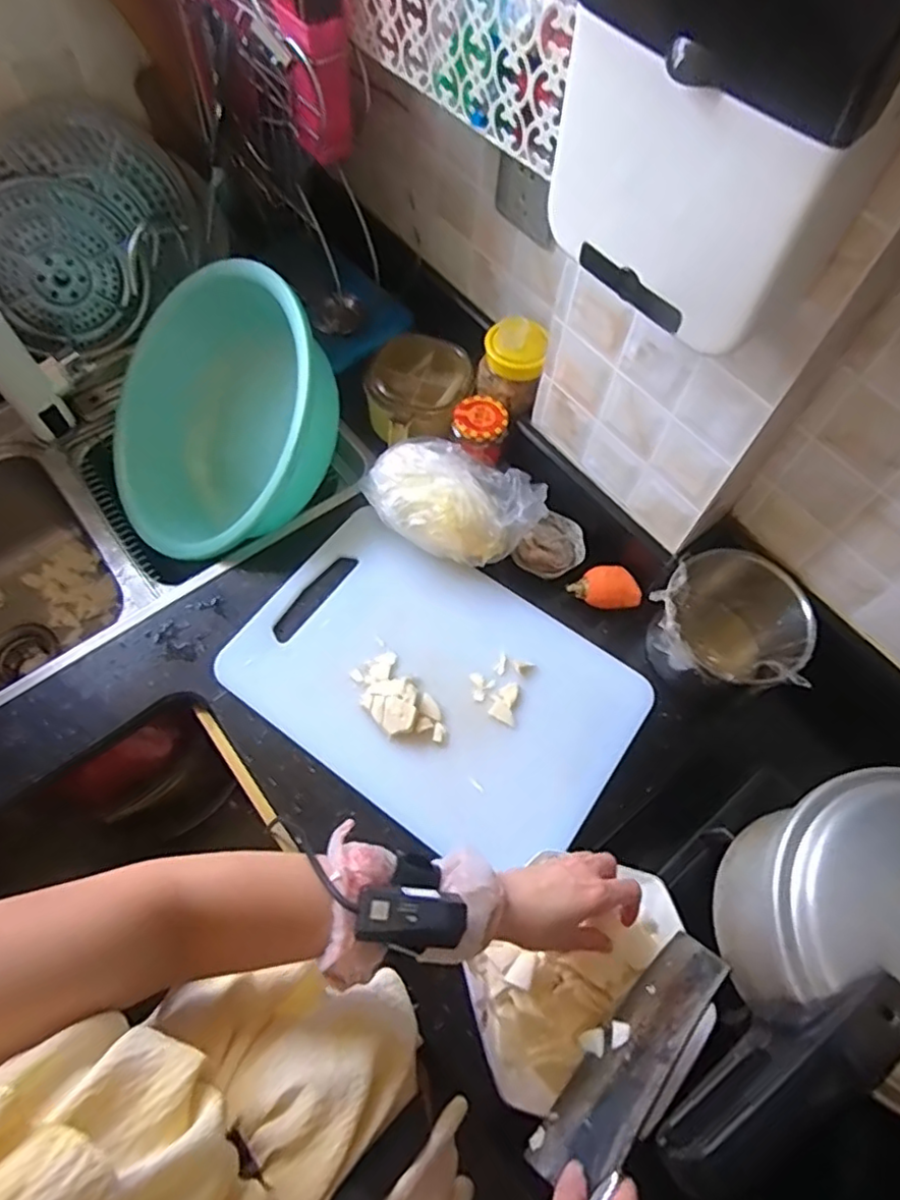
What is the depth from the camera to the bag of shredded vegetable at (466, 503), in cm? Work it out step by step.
Opposite edges: (370, 468), (527, 534)
Physical size across the line of sight ~ 20.8 cm
Size in the image = sqrt((527 - 370)**2 + (534 - 468)**2) = 170 px
Focal length ~ 640 px
Distance = focal length * physical size / size in the image = 640 * 20.8 / 170 = 78.3 cm
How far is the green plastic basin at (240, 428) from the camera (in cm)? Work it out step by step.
Opposite edges: (227, 259), (225, 553)
Physical size across the line of sight ~ 39.9 cm
Size in the image = sqrt((227 - 225)**2 + (553 - 259)**2) = 294 px
Distance = focal length * physical size / size in the image = 640 * 39.9 / 294 = 86.9 cm
